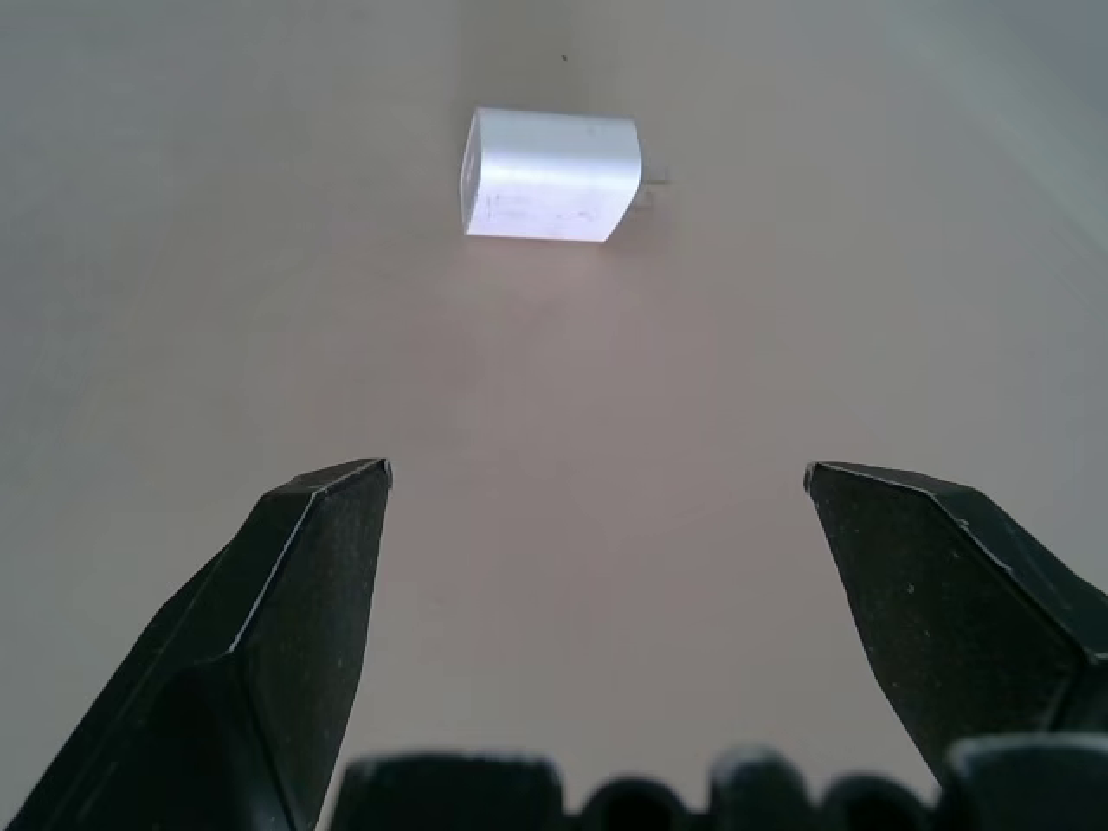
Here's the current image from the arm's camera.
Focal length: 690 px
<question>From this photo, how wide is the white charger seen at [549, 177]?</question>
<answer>38 mm</answer>
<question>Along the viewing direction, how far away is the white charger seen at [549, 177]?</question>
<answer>198 mm</answer>
